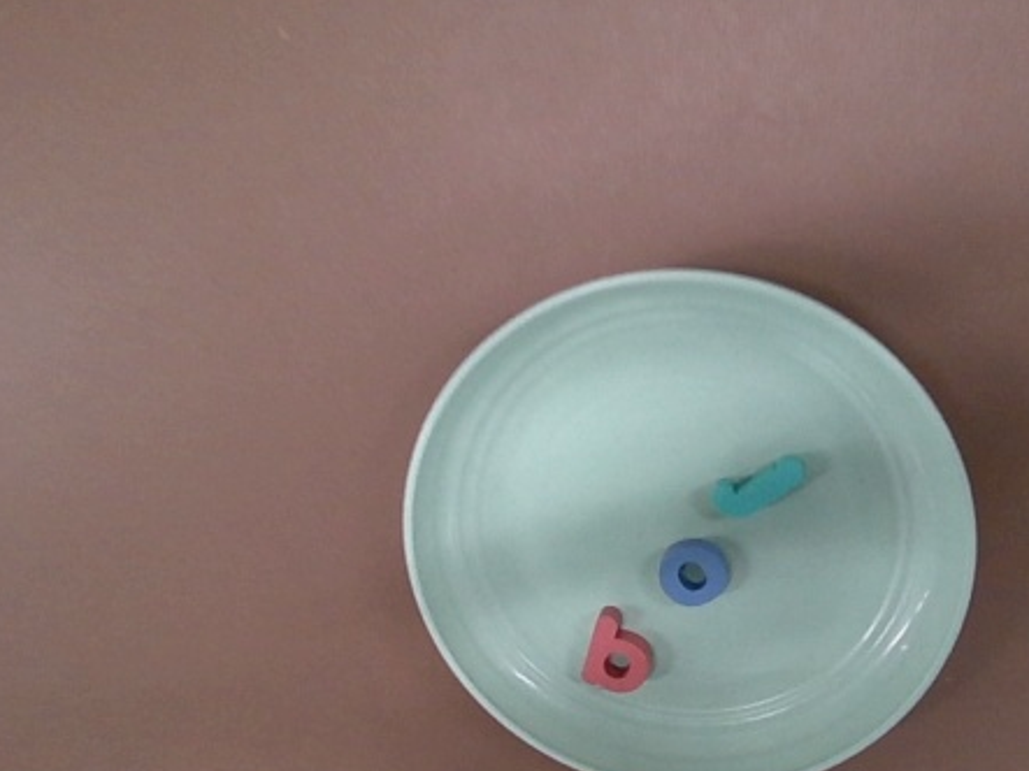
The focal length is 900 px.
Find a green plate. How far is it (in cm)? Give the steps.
Location: (540, 437)
Edge pixels: (405, 534), (974, 534)
Size in the image = 974 − 405 = 569 px
Real size ≈ 19.3 cm
Distance from the camera = focal length × real size ÷ size in the image = 900 × 19.3 ÷ 569 = 30.5 cm
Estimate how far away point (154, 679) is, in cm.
38.9
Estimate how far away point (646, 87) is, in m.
0.285
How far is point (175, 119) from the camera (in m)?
0.308
